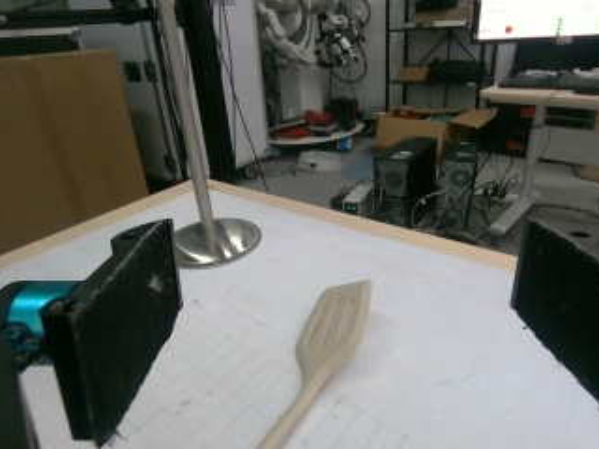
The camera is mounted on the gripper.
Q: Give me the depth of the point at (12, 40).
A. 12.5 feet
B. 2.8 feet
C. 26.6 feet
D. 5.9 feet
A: D.
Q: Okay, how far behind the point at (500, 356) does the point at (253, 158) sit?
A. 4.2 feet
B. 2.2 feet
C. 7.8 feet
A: C.
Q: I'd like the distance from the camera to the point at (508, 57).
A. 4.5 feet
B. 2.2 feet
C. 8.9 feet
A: C.
